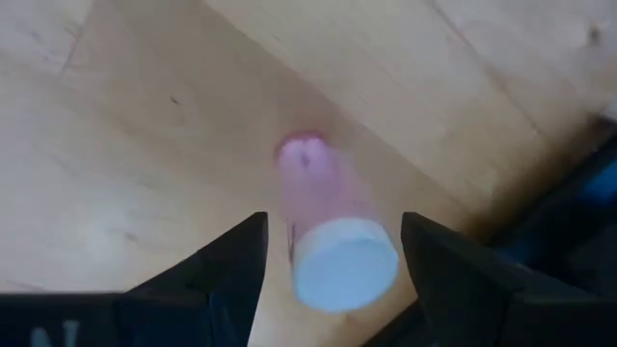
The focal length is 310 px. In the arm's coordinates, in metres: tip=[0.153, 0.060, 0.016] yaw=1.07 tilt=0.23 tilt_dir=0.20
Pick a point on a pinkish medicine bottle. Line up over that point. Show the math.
Pinkish medicine bottle: at (332, 236)
Spot straight below the gripper: (325, 183)
Offset right in the image: about -0.009 m (measured in the arm's xy plane; from this camera angle, the point appears right of the landing spot)
Offset up in the image: about 0.016 m (measured in the arm's xy plane; from this camera angle, the point appears below the landing spot)
Image right, in the arm's axes = (cos(yaw), sin(yaw)) = (cos(1.07), sin(1.07)) = (0.480, 0.877)
Image up, in the arm's axes = (-sin(yaw), cos(yaw)) = (-0.877, 0.480)
Move = offset right * image right + offset up * image up = -0.009 * (0.480, 0.877) + 0.016 * (-0.877, 0.480) = (-0.018, 0.000) m
New position = tip + move = (0.153, 0.060) + (-0.018, 0.000) = (0.135, 0.060) m
Distance to move = sqrt((-0.018)^2 + 0.000^2) = 0.018 m
Lined up already (within 0.02 m)? 0.018 < 0.02, so yes
